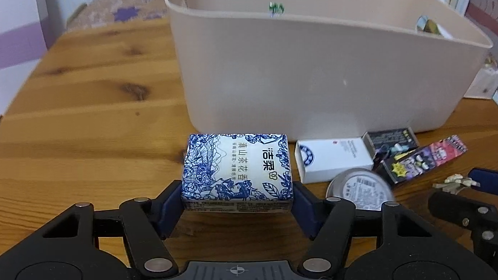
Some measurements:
Check whether the width of the blue-and-white tissue pack at [237, 169] is under 10cm. Write 1 for yes and 0 for no.
=> 1
